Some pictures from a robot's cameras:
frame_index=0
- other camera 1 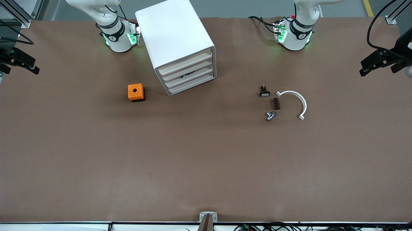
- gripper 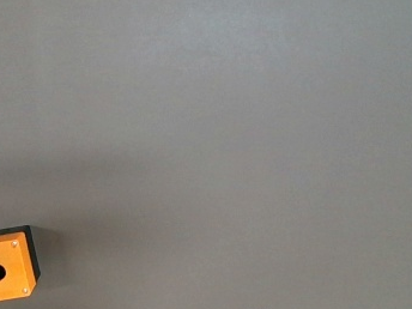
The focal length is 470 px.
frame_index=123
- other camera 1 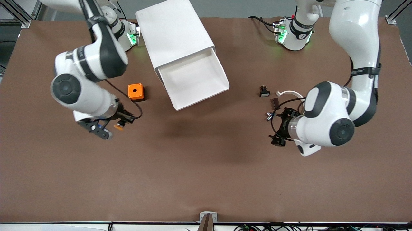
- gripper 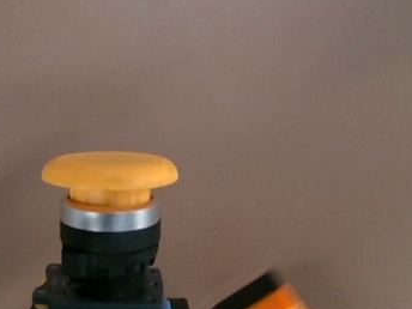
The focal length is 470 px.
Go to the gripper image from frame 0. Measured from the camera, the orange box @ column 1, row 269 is 57.5 centimeters away.
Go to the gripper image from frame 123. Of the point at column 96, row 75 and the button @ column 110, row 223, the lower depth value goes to the button @ column 110, row 223.
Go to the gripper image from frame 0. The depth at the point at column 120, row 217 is 64.0 centimeters.
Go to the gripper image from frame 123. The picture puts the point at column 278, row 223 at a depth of 45.7 centimeters.
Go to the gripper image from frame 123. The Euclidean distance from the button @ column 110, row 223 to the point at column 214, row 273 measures 34.7 centimeters.
